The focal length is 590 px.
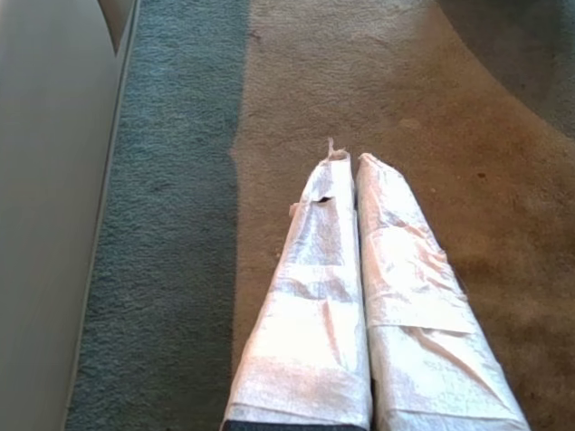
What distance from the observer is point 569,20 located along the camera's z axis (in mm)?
891

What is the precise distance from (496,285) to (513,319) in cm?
4.5

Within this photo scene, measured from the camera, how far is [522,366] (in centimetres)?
68.1

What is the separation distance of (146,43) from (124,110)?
12.5cm

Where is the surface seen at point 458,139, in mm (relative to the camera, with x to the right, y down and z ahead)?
(237, -105, 807)

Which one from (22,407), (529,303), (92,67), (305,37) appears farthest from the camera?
(305,37)

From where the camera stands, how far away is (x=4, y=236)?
386mm

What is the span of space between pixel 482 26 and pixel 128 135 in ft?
1.822

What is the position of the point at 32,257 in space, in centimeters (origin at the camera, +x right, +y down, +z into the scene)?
(-18.7, 3.1, 43.1)

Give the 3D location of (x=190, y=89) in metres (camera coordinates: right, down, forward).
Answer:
(-0.141, -0.184, 0.851)

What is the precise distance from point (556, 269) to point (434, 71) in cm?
33.1

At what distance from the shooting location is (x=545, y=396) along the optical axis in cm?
66.7

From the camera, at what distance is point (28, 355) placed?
42.7cm

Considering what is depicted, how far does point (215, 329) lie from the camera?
707mm

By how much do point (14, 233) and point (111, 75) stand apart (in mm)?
274

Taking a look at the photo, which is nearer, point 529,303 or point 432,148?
point 529,303

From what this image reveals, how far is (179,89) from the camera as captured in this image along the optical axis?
2.793 feet

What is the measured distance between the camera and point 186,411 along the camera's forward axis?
66.9cm

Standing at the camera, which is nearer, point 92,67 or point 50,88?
point 50,88

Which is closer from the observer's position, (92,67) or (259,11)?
(92,67)

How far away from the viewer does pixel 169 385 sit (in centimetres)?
68.1

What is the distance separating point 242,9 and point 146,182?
0.328 m

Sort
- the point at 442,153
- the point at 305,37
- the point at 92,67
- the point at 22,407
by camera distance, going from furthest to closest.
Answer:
the point at 305,37 → the point at 442,153 → the point at 92,67 → the point at 22,407
